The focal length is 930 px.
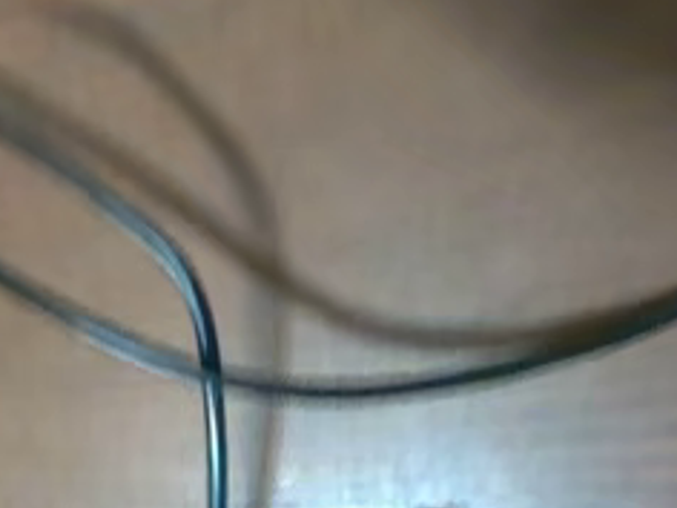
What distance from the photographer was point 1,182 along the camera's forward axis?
9.18 inches

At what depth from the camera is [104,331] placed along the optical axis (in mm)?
228

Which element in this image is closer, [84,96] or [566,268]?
[566,268]

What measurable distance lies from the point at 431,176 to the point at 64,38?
0.097 m

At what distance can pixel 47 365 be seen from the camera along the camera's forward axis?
0.233 m

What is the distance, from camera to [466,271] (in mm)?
203

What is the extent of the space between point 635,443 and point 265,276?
0.275ft

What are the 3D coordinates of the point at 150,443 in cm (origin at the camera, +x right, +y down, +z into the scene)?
(-4.7, 4.7, 22.6)

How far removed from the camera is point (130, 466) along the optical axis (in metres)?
0.228

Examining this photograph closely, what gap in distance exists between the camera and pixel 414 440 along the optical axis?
0.683 feet

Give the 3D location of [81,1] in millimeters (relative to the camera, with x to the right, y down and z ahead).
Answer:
(-63, -62, 223)

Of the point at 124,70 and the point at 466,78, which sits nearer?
the point at 466,78

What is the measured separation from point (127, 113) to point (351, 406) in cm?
8.7

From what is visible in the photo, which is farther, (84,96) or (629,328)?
(84,96)

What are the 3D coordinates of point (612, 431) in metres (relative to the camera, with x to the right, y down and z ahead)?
(0.053, 0.036, 0.197)

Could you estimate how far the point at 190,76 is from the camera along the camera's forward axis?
21.7cm

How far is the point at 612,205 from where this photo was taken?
194 mm

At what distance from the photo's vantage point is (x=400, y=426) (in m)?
0.209

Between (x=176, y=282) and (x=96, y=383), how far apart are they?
0.115 feet

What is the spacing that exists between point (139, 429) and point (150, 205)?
0.056m

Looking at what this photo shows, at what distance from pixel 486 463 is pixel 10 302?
4.90 inches
